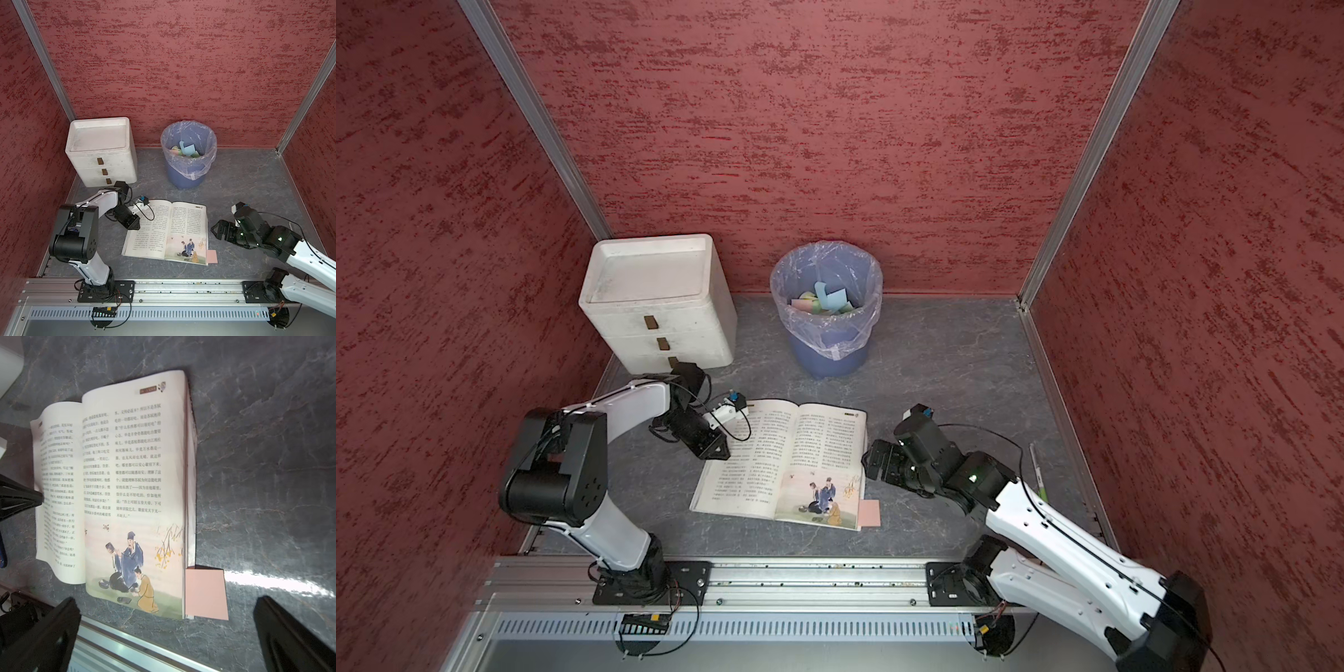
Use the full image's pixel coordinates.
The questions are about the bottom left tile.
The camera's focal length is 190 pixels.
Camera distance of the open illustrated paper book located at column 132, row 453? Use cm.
24.4cm
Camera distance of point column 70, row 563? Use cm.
30.9cm
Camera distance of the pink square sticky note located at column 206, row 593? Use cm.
21.5cm
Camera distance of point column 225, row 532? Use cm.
20.1cm
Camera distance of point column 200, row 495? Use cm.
21.3cm
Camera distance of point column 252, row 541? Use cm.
18.9cm
